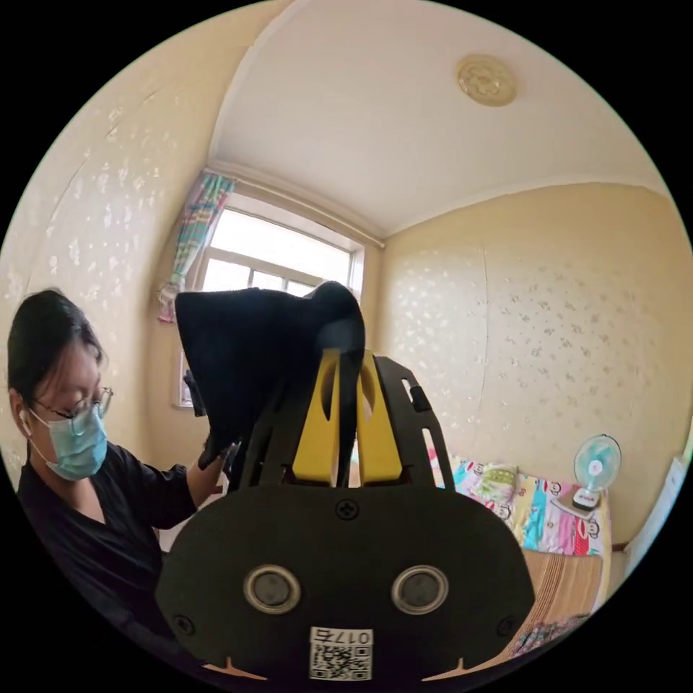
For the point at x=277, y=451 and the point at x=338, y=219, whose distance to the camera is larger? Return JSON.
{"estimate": "point at x=338, y=219"}

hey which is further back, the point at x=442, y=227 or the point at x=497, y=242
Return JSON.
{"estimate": "point at x=442, y=227"}

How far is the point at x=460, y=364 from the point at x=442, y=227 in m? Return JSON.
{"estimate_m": 1.51}

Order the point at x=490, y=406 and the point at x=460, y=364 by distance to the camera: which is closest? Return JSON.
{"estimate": "point at x=490, y=406"}

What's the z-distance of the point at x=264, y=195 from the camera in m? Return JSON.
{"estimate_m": 1.55}

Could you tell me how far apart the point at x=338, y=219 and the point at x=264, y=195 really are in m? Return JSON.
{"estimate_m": 0.90}

